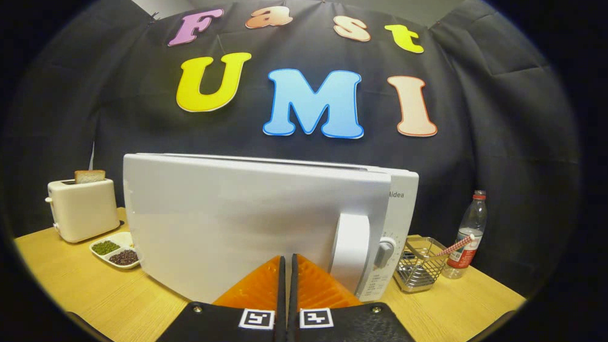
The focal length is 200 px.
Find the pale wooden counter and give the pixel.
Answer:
(92, 299)

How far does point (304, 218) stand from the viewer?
136mm

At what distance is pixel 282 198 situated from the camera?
0.137m

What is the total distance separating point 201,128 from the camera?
2.053 feet

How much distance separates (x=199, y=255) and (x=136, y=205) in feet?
0.366

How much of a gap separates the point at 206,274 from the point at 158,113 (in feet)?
2.514

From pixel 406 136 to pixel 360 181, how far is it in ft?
1.902

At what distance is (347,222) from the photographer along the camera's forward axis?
127 mm

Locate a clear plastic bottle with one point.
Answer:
[469,231]

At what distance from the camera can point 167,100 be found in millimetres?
617

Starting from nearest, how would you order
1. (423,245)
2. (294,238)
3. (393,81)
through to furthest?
1. (294,238)
2. (423,245)
3. (393,81)

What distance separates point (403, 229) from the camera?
0.202m

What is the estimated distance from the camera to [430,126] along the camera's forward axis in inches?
23.34

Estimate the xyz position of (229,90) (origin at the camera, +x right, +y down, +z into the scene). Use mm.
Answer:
(-265, -339, 640)

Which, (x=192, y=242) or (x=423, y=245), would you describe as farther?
(x=423, y=245)

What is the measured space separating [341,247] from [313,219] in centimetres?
3.1

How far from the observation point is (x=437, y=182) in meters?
0.556

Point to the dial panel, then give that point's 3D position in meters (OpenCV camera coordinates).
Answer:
[386, 252], at (0.097, 0.106, 0.198)

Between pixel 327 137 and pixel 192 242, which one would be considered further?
pixel 327 137

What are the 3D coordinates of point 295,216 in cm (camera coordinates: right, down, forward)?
(-0.6, 3.7, 13.6)
